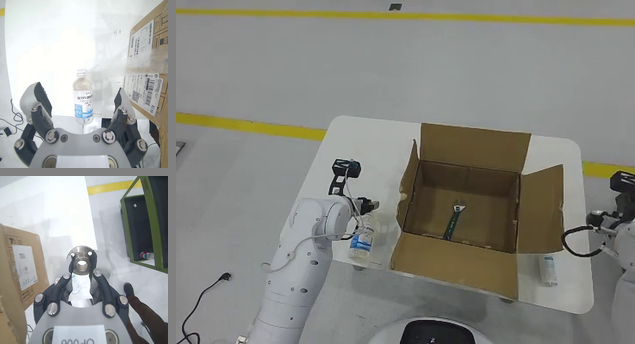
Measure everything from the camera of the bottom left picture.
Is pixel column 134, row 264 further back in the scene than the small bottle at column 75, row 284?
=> Yes
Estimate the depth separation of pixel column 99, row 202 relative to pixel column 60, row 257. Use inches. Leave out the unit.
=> 21.5
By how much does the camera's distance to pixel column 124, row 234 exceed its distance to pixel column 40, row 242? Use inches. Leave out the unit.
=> 22.9
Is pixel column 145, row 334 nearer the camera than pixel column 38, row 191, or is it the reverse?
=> pixel column 38, row 191
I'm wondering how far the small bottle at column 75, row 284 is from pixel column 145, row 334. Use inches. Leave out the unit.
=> 63.5
